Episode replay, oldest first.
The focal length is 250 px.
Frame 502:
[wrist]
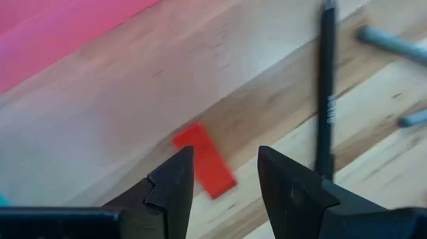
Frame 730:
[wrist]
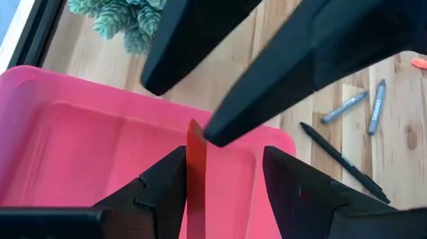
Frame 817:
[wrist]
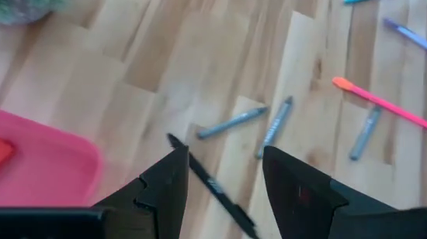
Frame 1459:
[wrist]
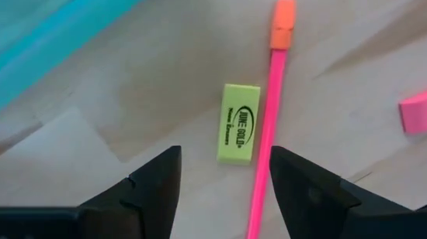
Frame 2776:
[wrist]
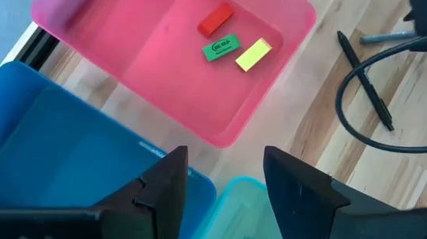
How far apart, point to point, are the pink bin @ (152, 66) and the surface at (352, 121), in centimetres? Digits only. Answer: 26.9
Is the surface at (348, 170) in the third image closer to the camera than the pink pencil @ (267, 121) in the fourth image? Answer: No
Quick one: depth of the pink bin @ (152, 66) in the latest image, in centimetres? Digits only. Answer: 32.0
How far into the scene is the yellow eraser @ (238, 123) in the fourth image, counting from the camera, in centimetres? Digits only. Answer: 14.5
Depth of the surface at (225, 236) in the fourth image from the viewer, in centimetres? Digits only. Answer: 17.5
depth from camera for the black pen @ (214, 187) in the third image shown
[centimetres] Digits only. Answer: 26.2
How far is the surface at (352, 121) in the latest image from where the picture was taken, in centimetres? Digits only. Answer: 32.9
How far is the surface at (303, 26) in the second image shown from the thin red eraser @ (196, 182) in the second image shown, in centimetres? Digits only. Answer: 6.5
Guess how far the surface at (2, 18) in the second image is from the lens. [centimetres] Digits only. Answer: 110.3
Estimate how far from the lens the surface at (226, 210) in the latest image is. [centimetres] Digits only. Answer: 30.9
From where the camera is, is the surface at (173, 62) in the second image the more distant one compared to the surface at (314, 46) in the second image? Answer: Yes
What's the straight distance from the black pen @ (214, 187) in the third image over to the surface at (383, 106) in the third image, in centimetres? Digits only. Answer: 25.9
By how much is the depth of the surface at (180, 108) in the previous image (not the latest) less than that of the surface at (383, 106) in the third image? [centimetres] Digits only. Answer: 19.9
